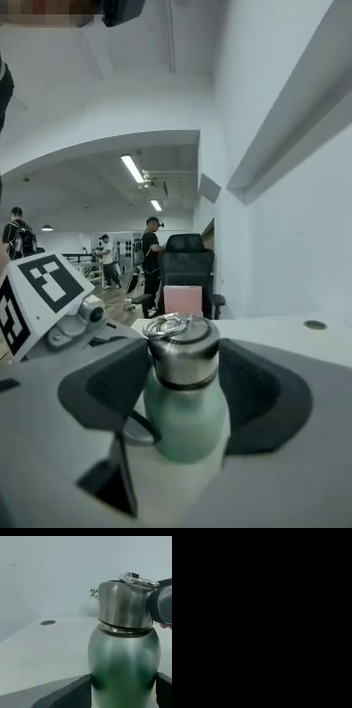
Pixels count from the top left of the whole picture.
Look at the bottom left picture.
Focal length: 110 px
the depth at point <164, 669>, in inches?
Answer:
6.1 in
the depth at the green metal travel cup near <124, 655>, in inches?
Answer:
2.6 in
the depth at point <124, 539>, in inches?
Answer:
17.3 in
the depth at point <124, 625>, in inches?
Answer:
2.6 in
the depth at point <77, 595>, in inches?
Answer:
21.4 in
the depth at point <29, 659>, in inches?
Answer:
9.8 in
